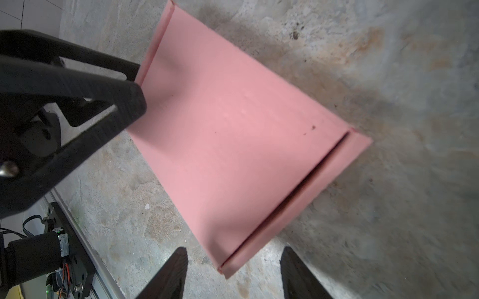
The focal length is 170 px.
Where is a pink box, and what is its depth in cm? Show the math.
Location: (243, 147)
Edge pixels: (176, 207), (270, 70)
Size in pixels = √((270 - 176)² + (207 - 70)²) = 166 px
True size ≈ 10.0 cm
Distance = focal length · true size / size in pixels = 170 · 10.0 / 166 = 10.2 cm
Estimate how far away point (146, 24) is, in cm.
20.9
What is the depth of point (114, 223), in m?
0.244
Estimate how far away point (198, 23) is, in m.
0.113
